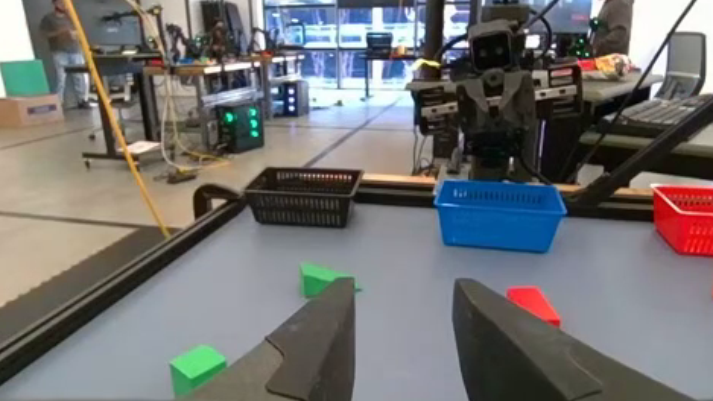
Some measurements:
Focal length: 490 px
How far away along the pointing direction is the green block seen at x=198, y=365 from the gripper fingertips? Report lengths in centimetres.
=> Approx. 19.1 centimetres.
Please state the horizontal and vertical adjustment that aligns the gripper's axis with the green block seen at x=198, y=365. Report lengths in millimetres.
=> 126 millimetres left, then 157 millimetres down.
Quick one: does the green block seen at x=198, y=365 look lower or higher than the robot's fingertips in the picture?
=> Lower.
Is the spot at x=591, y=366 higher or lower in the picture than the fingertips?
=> Lower.
